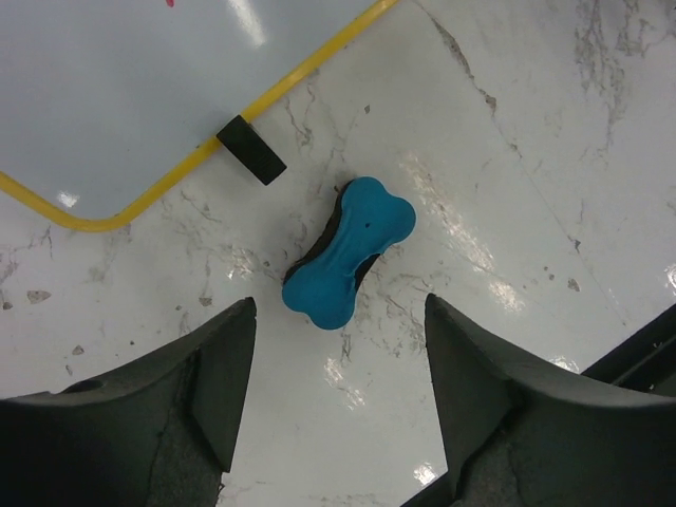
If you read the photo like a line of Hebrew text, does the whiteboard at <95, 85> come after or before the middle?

After.

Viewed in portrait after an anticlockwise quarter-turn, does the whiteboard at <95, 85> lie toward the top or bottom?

Bottom.

